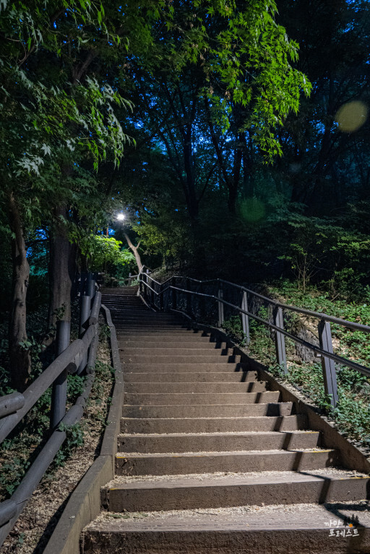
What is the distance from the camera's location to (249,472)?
336 cm

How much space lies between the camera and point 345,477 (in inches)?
119

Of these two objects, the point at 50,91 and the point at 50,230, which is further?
the point at 50,230

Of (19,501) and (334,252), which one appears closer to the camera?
(19,501)

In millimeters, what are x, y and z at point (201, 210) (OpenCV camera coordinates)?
(686, -2699, 14641)

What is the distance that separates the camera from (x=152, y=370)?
18.5 ft

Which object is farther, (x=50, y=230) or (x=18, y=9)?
(x=50, y=230)

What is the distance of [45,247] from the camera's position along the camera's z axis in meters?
14.8

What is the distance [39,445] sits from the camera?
3.70m

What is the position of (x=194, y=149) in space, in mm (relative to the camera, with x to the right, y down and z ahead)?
(507, -6624, 18828)

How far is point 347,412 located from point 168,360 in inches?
122

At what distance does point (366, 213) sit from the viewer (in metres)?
10.2

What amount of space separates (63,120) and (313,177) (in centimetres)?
965

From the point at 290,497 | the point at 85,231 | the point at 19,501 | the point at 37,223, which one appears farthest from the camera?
the point at 85,231

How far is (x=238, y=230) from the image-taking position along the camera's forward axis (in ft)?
37.3

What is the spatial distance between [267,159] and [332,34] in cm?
430

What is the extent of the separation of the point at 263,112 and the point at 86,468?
6292mm

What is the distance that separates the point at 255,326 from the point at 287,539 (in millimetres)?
5493

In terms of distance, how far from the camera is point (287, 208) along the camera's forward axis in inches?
432

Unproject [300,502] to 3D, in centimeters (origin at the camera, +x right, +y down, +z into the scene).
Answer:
(94, 184, 296)

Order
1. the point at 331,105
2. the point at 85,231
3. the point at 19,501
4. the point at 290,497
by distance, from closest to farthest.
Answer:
1. the point at 19,501
2. the point at 290,497
3. the point at 85,231
4. the point at 331,105

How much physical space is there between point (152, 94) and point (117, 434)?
11.3 meters

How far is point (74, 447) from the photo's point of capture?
3180mm
